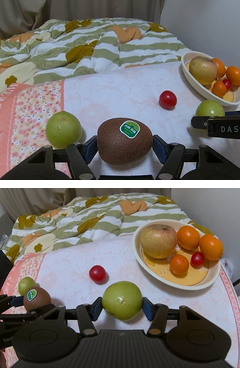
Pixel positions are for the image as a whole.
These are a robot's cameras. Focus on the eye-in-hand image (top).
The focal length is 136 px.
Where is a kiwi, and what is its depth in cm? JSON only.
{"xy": [125, 140], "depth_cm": 12.3}
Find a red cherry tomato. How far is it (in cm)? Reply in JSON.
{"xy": [167, 99], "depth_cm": 22.5}
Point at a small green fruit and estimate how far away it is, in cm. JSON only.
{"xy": [63, 129], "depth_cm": 15.1}
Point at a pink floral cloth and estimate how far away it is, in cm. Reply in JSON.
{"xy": [108, 90], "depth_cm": 24.9}
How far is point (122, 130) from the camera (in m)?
0.127
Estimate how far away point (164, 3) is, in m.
0.989
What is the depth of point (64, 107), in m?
0.216
